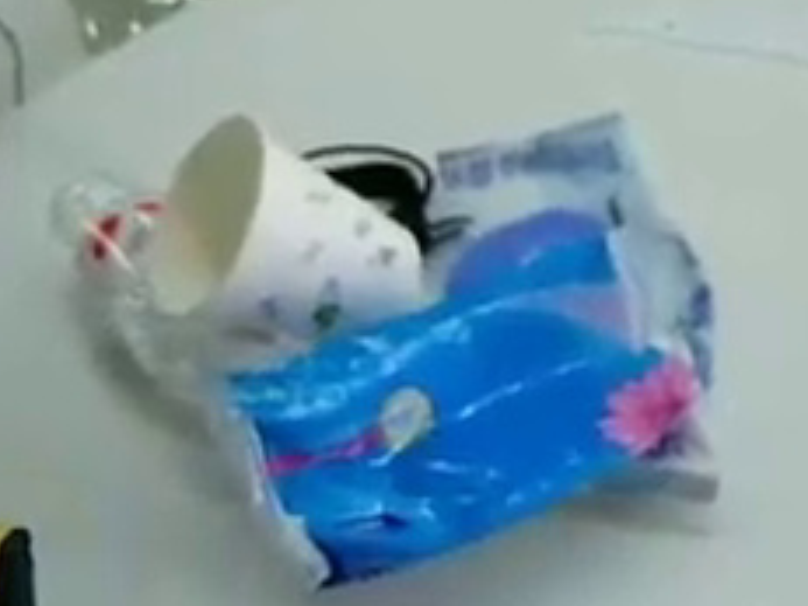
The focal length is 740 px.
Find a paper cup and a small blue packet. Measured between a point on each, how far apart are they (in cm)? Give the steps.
Paper cup: at (260, 246), depth: about 21.9 cm
Small blue packet: at (438, 425), depth: about 20.7 cm
Gap in the image plane: about 7.4 cm
Depth gap = 21.9 - 20.7 = 1.2 cm
Distance = sqrt(gap in the image plane^2 + depth gap^2) = sqrt(7.4^2 + 1.2^2) = 7.5 cm
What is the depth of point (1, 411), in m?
0.286
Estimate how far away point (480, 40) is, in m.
0.555
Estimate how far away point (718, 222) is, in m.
0.337
